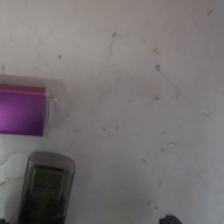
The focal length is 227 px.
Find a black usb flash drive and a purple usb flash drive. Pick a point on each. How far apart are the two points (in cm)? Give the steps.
Black usb flash drive: at (42, 210), depth: about 8.9 cm
Purple usb flash drive: at (1, 107), depth: about 8.1 cm
Offset across the image: about 4.0 cm
Depth offset = 8.9 - 8.1 = 0.8 cm
Distance = sqrt(offset across the image^2 + depth offset^2) = sqrt(4.0^2 + 0.8^2) = 4.1 cm
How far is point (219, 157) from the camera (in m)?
0.10
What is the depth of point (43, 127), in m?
0.09
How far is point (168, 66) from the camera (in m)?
0.09
